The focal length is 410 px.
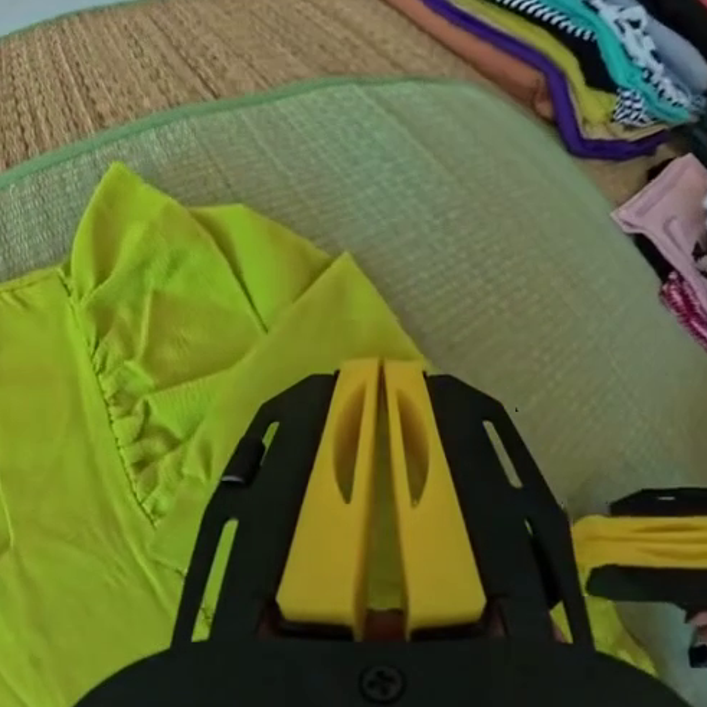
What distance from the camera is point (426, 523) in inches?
2.87

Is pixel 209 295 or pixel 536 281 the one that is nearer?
pixel 209 295

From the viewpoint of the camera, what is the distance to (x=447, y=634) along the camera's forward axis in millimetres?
57

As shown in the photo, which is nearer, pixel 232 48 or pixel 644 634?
pixel 644 634

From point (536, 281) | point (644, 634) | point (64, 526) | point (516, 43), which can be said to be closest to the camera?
point (64, 526)

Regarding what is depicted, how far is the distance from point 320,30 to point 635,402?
19.31 inches

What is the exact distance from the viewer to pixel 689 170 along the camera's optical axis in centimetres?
41.4

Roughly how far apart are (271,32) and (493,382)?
0.414 m

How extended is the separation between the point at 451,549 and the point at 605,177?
1.706 feet

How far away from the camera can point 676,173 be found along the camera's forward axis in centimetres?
40.8

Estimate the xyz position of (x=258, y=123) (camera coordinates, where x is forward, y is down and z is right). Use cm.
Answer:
(27.9, -17.5, -7.4)

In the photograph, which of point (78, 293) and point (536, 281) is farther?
point (536, 281)

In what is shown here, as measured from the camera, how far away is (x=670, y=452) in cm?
25.0

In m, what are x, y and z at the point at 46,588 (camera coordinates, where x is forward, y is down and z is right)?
(0.120, 0.091, -0.127)

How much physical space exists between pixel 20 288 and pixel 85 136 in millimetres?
135

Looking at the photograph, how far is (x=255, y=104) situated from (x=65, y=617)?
34.8cm

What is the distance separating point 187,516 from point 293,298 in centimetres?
10.9

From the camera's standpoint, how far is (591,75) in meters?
0.346

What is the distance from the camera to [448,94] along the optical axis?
0.374m

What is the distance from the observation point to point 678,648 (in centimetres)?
17.0

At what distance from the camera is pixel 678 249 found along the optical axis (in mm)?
333

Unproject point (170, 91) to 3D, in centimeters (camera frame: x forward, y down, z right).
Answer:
(27.3, -21.2, -14.9)

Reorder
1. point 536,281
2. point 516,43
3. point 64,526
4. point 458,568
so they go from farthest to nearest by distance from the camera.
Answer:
point 516,43 > point 536,281 > point 64,526 > point 458,568
